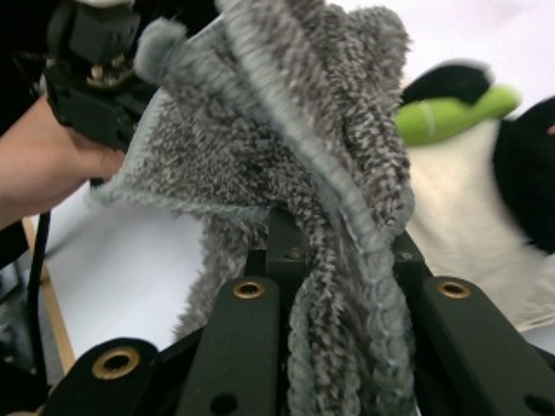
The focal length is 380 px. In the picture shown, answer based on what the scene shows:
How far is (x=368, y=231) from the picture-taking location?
0.074 m

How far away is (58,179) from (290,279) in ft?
0.805

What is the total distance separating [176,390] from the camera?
0.064 meters

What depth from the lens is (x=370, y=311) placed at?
0.233 feet

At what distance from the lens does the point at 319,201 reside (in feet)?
0.285

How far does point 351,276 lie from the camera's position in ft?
0.255

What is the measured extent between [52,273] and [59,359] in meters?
0.092

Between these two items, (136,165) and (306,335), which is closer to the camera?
(306,335)

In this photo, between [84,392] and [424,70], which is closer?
[84,392]

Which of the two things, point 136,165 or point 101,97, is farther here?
point 101,97

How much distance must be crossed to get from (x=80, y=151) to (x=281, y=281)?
0.232 metres

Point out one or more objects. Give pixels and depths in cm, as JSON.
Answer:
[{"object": "cloth", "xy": [311, 200], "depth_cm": 8.8}]

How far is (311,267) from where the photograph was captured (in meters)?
0.081

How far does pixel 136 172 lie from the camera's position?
4.25 inches

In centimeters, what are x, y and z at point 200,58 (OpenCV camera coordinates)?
(-1.7, -3.3, 8.4)

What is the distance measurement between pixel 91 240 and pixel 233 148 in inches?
13.40

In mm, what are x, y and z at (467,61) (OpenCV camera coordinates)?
(154, -119, 296)

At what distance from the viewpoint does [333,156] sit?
0.081m
